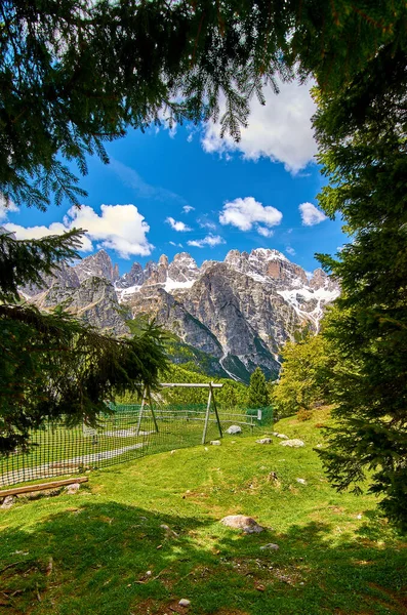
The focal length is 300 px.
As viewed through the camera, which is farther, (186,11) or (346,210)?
(346,210)

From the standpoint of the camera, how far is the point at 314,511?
25.1ft

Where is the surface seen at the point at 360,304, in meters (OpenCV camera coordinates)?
(2.42, -0.04, 4.69)

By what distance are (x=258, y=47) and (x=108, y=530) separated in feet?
23.6

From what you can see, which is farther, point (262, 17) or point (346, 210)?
point (346, 210)

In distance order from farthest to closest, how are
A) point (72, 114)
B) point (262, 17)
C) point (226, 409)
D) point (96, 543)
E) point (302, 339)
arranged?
1. point (302, 339)
2. point (226, 409)
3. point (96, 543)
4. point (72, 114)
5. point (262, 17)

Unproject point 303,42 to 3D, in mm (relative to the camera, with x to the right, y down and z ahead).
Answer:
(647, -1705, 1957)

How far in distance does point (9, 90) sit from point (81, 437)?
11.4m

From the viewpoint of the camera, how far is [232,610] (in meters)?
3.52

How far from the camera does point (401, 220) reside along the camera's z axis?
4020 millimetres

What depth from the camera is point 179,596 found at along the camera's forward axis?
3801mm

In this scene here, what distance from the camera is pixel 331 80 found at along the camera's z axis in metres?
2.07

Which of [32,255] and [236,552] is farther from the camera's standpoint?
[236,552]

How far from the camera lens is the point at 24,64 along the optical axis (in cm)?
234

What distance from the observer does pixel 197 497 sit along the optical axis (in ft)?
29.3

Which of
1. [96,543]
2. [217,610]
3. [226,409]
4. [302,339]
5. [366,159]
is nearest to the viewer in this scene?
[217,610]

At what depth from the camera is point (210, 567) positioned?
4629mm

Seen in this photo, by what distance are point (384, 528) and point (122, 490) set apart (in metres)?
6.70

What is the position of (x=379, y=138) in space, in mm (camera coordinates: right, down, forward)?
(2650, -2534, 4570)

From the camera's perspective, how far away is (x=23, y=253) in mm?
3609

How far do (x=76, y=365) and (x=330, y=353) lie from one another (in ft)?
73.7

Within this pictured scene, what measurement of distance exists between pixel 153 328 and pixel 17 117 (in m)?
2.76

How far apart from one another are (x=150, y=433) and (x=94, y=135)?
1453 cm
